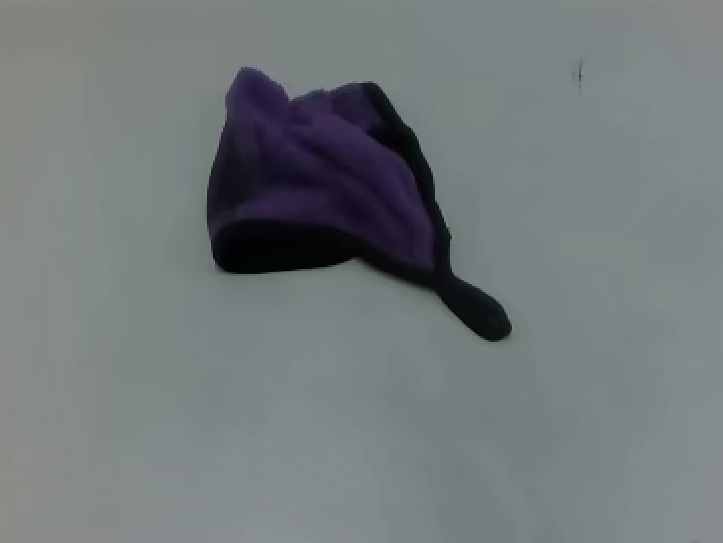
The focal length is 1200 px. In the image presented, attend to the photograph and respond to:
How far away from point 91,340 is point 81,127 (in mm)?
129

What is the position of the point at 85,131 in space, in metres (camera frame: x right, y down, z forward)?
(-0.140, -0.071, 0.615)

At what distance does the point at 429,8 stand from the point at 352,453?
274mm

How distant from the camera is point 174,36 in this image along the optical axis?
0.654 metres

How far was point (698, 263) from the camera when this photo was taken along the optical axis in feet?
1.873

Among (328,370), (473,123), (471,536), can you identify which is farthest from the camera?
(473,123)

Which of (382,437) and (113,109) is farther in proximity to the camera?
(113,109)

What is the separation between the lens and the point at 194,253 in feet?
1.876

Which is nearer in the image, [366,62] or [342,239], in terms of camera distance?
[342,239]

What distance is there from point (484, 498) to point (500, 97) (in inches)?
8.95

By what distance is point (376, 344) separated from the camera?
54.4 centimetres

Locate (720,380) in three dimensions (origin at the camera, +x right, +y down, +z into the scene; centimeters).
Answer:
(15.9, 4.8, 53.5)

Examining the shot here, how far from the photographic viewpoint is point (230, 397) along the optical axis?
20.77 inches

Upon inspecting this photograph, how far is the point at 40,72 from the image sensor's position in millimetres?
638

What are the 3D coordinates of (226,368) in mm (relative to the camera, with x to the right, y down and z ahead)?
(-61, 43, 536)

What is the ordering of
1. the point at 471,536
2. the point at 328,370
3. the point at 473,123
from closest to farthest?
the point at 471,536, the point at 328,370, the point at 473,123

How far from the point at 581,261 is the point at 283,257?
141 millimetres

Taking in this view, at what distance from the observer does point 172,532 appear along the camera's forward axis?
1.615ft

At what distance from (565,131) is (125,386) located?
0.844 feet

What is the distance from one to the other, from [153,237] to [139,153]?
54 mm

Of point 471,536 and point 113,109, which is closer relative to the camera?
point 471,536

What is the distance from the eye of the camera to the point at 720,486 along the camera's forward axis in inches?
19.91

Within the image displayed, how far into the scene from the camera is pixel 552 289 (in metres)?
0.562
